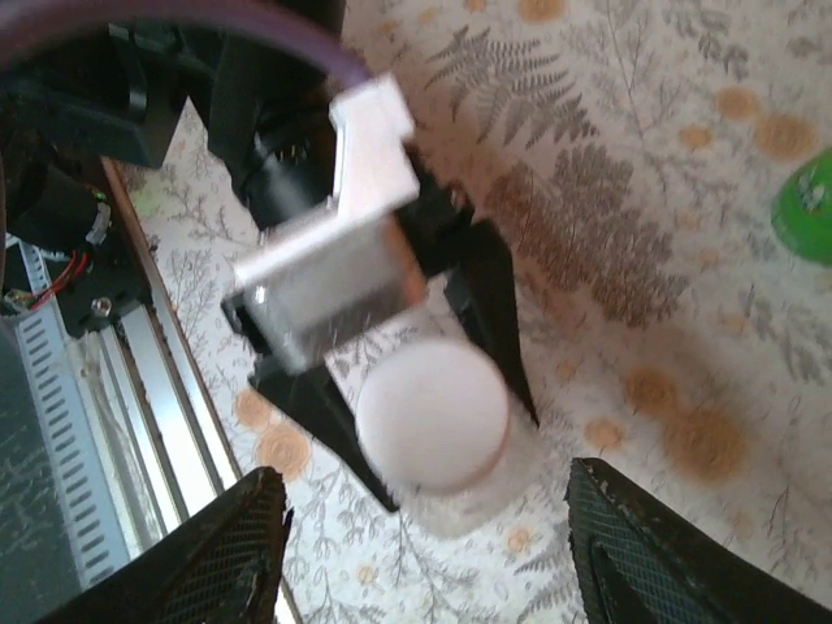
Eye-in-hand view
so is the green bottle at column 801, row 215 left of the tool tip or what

nope

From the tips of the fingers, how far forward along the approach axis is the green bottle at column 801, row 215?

Approx. 215 mm.

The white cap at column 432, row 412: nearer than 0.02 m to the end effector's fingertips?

nope

